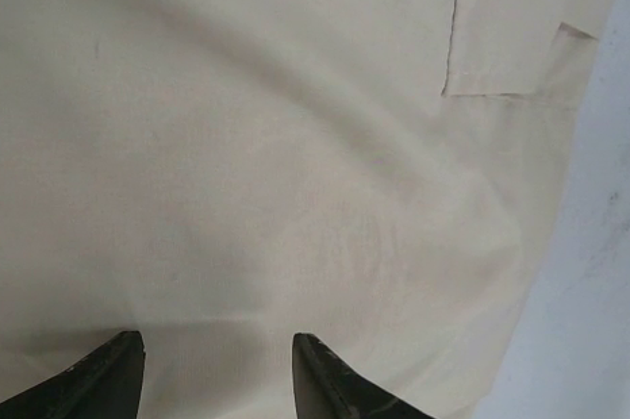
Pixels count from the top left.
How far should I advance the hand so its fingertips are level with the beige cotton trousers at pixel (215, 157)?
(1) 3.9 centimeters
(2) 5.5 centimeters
(1) 3.9 centimeters
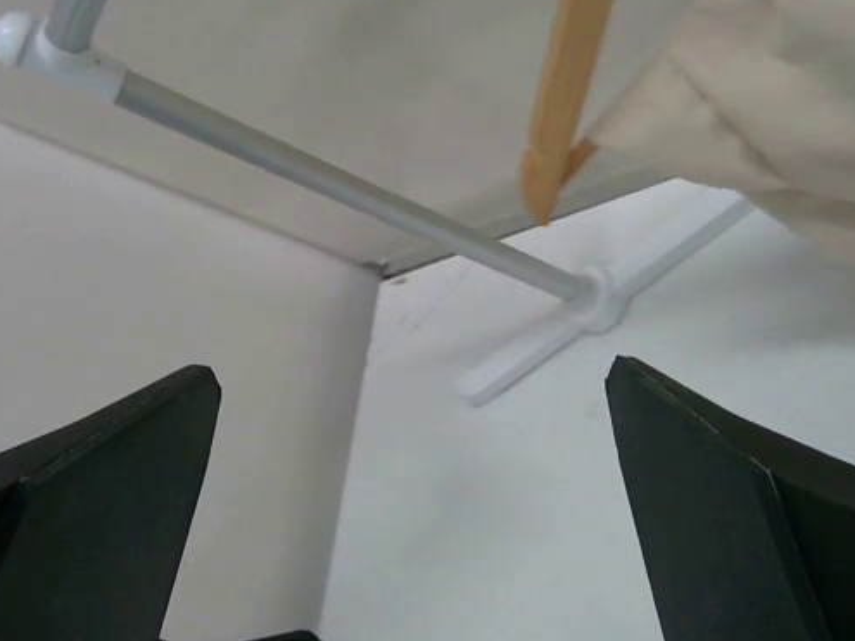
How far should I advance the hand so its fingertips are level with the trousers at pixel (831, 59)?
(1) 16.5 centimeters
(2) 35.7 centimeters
(1) 16.5 centimeters
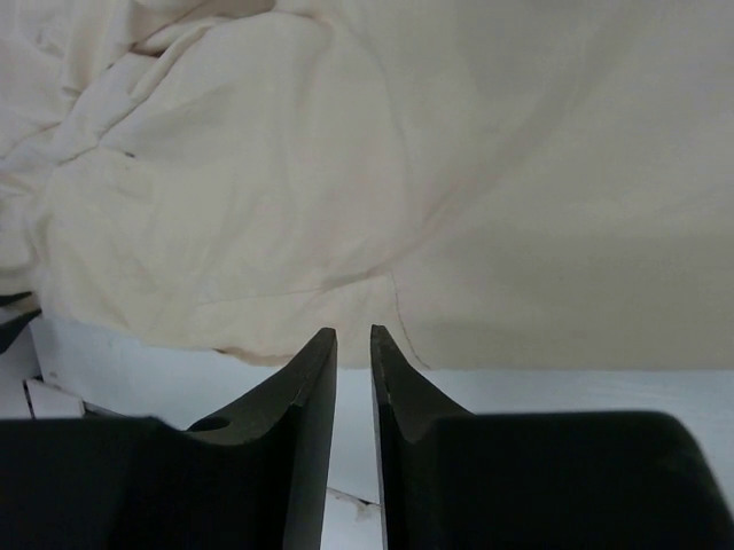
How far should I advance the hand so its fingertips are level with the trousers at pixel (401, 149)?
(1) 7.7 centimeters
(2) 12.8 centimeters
(2) 12.8 centimeters
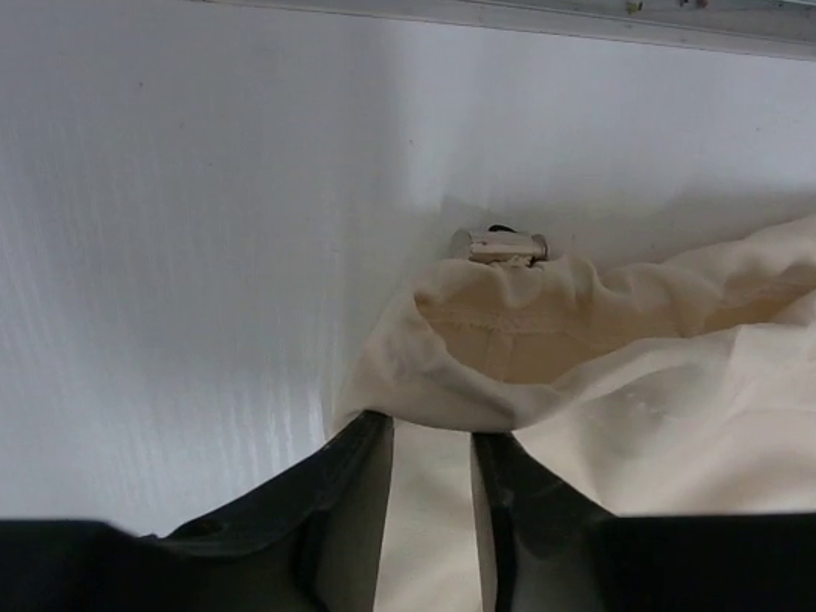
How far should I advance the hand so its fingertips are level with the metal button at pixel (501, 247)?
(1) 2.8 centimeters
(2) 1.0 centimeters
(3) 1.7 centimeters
(1) 2.8 centimeters
